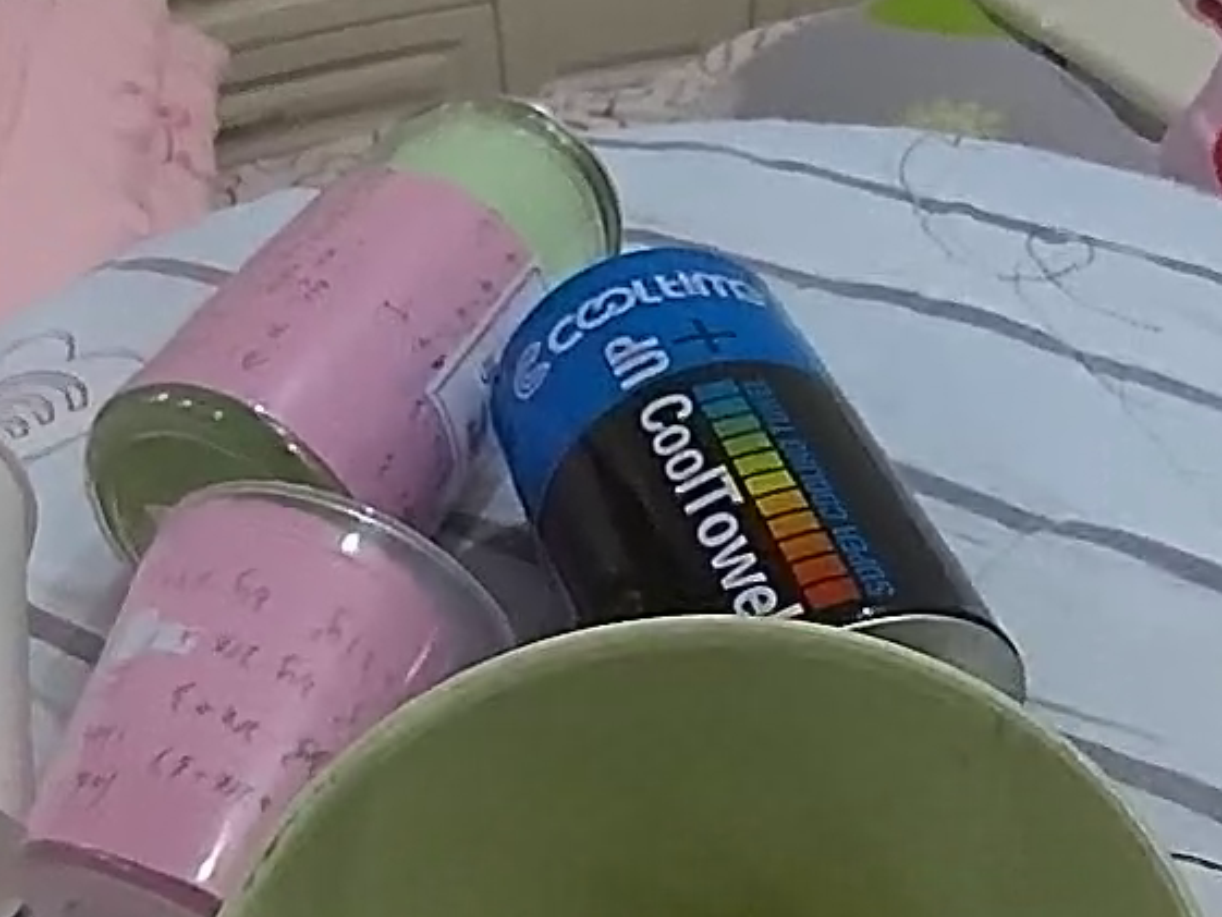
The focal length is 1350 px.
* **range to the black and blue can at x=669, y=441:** 21 cm
